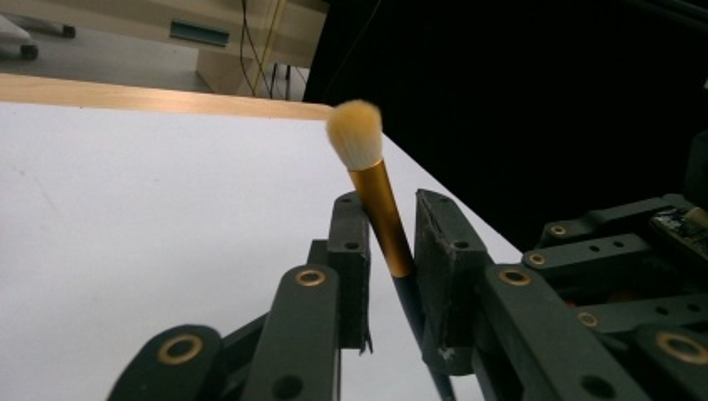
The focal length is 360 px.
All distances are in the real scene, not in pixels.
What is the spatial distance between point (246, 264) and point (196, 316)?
2.15 inches

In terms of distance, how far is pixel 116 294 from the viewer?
8.21 inches

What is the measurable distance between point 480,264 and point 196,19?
1.50m

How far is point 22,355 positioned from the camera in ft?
0.55

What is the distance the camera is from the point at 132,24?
46.79 inches

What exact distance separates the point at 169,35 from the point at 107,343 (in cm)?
137.9

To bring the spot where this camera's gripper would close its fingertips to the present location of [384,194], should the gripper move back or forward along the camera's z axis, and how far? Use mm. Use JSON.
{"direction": "back", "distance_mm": 17}

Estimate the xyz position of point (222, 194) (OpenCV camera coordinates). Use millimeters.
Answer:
(-115, -5, 315)

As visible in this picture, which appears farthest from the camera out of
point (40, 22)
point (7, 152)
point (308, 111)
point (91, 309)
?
point (40, 22)

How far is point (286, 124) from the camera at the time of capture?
0.48 meters

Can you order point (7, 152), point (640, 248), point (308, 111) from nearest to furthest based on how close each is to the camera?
point (640, 248) < point (7, 152) < point (308, 111)

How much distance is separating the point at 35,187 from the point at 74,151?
52mm

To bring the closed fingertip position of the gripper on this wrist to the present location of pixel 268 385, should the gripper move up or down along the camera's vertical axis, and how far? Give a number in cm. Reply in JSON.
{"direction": "down", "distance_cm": 1.7}

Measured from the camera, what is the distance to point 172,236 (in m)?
0.26

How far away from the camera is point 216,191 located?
31.5 centimetres

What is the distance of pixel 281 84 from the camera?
178.3cm

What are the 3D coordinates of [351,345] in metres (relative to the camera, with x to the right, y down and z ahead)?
(-0.001, 0.032, 0.079)

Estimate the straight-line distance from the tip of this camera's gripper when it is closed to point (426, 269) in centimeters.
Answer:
2.6

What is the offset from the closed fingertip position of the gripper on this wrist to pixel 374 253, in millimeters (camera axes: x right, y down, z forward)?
(9, 41, 220)

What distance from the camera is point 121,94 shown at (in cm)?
41.4

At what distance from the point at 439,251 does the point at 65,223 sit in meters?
0.26

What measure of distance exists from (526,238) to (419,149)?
1.608 feet

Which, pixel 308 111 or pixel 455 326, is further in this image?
pixel 308 111

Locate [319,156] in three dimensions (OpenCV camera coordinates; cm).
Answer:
(-4.2, -5.4, 44.0)

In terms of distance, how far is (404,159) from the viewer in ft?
1.77

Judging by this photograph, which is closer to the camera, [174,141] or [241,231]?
[241,231]

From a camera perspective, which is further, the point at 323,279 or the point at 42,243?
the point at 42,243
